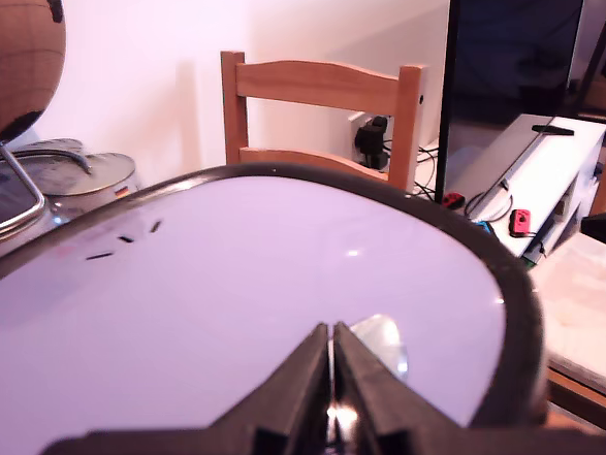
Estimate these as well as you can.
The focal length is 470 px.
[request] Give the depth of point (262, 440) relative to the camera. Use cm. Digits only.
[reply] 6.1
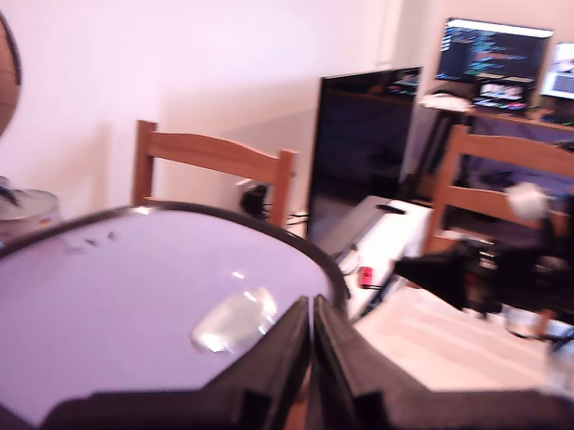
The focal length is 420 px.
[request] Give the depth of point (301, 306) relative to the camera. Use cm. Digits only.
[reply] 12.2
